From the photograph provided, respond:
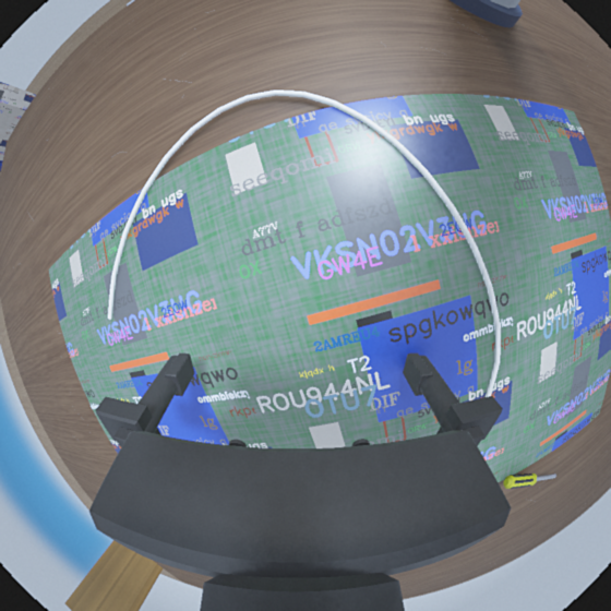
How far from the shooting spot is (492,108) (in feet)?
0.290

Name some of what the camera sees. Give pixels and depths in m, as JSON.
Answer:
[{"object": "screwdriver", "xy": [523, 478], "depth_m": 0.117}]

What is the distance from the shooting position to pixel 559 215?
9.4 centimetres

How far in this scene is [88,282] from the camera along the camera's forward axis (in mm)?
139

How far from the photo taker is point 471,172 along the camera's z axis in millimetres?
100

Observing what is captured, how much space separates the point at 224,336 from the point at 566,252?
22.9 centimetres

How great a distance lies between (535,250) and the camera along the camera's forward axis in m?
0.101

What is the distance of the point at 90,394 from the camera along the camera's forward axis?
6.32 inches

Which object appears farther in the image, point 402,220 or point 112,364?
point 112,364

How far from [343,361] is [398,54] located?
0.647 feet

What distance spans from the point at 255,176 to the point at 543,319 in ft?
0.637

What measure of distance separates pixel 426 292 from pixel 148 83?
0.249 metres

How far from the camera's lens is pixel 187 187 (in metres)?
0.119

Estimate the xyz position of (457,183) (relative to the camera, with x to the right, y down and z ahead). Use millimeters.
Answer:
(80, -64, 103)

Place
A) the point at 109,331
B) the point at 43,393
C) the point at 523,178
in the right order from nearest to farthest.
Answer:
the point at 523,178 → the point at 109,331 → the point at 43,393

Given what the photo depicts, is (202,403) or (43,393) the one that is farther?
(43,393)

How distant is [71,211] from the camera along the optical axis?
13.5cm

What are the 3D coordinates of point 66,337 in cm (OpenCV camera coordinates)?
(-22.4, 3.0, 15.4)
